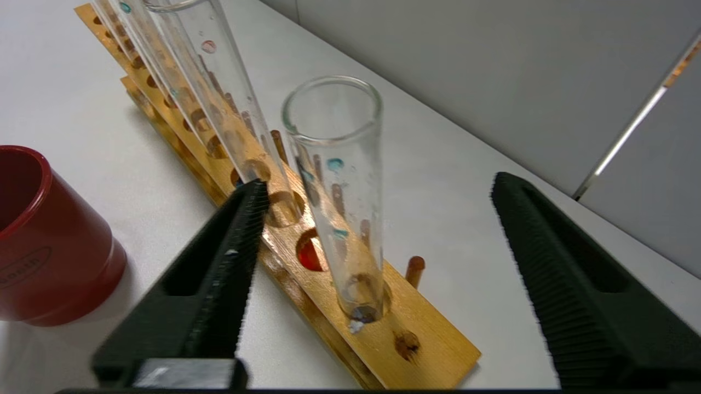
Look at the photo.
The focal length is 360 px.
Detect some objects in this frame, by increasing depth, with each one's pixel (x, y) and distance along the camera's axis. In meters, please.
- clear glass test tube: [197, 34], 0.095 m
- wooden test tube rack: [413, 346], 0.136 m
- clear glass test tube: [165, 71], 0.153 m
- red plastic cup: [60, 260], 0.195 m

